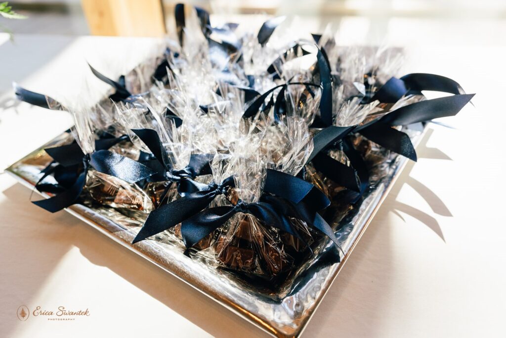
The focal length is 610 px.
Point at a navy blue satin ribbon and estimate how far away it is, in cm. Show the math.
Position in the image: (268, 209)
Opposite edges: (181, 225), (328, 199)
Size in the image = sqrt((328 - 181)^2 + (225 - 199)^2) = 149 px
True size ≈ 10.4 cm
Distance from the camera = focal length * true size / size in the image = 610 * 10.4 / 149 = 42.6 cm
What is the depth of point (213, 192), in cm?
43.6
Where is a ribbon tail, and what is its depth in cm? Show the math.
Position in the image: (427, 110)
Opposite edges: (379, 120), (473, 96)
Size in the image = sqrt((473 - 379)^2 + (120 - 96)^2) = 97 px
True size ≈ 7.7 cm
Distance from the camera = focal length * true size / size in the image = 610 * 7.7 / 97 = 48.4 cm
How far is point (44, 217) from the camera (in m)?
0.49
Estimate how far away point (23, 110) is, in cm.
62.8
